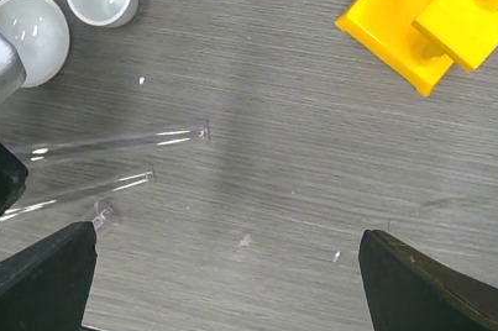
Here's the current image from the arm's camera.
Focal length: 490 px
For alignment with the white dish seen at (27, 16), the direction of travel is left.
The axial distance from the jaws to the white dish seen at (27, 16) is 8.7 inches.
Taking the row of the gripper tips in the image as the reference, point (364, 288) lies below it.
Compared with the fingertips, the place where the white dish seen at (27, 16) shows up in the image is higher.
